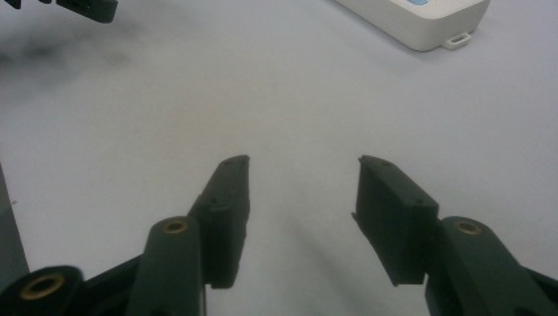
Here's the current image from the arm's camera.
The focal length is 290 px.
1. I need to know which of the power strip at 423,21 and point 240,42 is farther from the camera. Use a full sentence.
Checking the power strip at 423,21 against point 240,42, the farther from the camera turns out to be point 240,42.
2. I need to know which of point 105,246 and point 262,148 is farther from the camera. Use a full sentence.
Checking point 105,246 against point 262,148, the farther from the camera turns out to be point 262,148.
3. I need to know which of point 59,86 and point 309,303 is farther from the camera. Use a full sentence.
Checking point 59,86 against point 309,303, the farther from the camera turns out to be point 59,86.
4. I need to know which of point 108,129 and point 217,263 is farther from the camera. Use a full sentence.
Checking point 108,129 against point 217,263, the farther from the camera turns out to be point 108,129.
